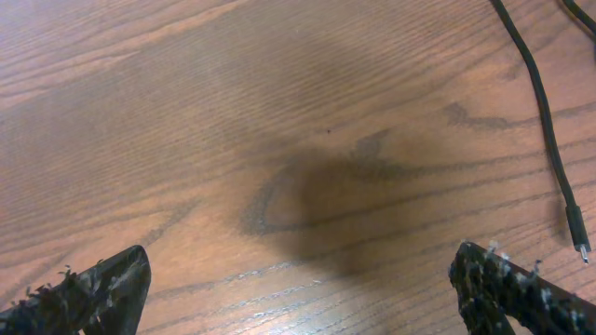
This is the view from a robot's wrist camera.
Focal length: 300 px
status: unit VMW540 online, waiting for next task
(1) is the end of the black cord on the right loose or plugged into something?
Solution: loose
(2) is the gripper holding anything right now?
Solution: no, it's empty
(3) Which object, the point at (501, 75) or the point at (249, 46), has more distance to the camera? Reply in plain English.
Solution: I think the point at (249, 46).
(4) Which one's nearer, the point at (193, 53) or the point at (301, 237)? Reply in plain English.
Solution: The point at (301, 237) is closer.
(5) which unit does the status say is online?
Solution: VMW540
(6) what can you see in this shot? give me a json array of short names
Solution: ["wooden surface", "black cord", "two dark gripper fingers"]
